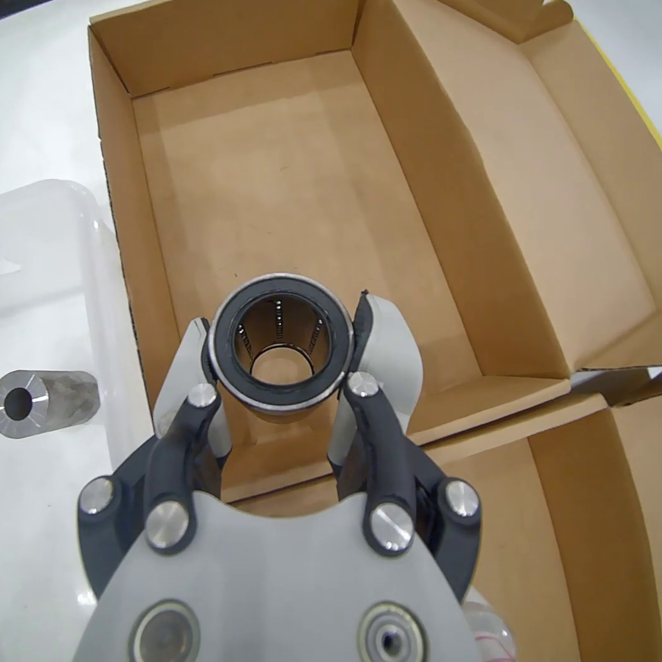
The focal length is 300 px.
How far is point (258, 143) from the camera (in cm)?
24.2
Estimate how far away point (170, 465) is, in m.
0.069
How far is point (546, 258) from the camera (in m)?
0.162
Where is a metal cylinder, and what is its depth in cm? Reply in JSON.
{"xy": [29, 403], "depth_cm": 16.4}
